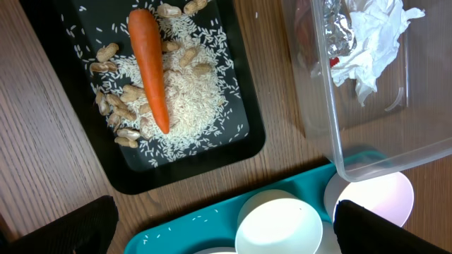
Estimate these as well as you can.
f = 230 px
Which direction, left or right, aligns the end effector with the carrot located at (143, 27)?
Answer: Left.
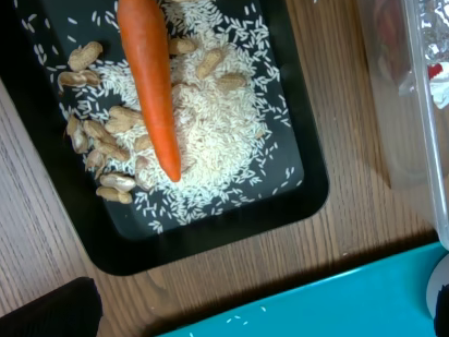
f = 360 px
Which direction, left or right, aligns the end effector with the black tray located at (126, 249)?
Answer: Left.
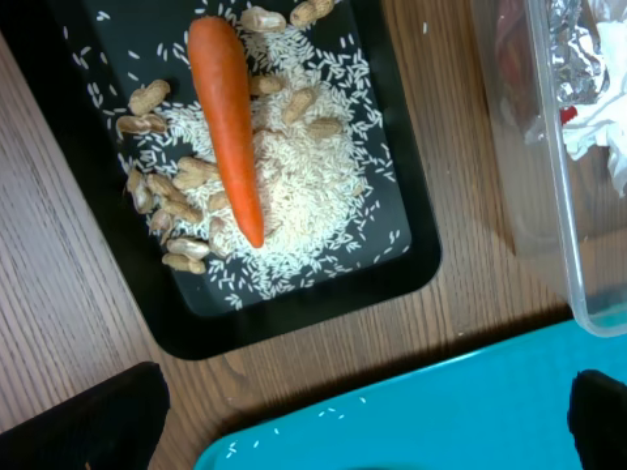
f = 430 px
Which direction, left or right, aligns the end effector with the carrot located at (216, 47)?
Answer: Left.
